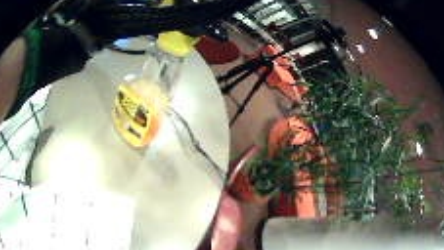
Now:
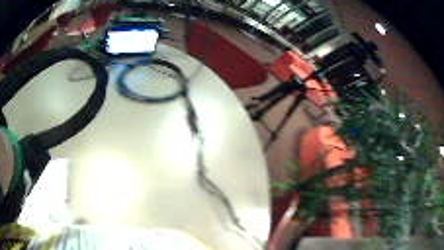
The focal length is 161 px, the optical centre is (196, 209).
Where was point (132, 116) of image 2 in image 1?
[113, 57]
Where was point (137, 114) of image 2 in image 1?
[118, 56]
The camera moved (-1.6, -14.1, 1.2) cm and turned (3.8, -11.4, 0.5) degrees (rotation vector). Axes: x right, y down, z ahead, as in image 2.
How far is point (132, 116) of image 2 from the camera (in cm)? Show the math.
In image 1: (113, 57)
Lens distortion: too large to triangulate
Depth ≈ 24.8 cm
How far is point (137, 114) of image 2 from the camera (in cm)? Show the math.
In image 1: (118, 56)
Lens distortion: too large to triangulate
Depth ≈ 25.2 cm
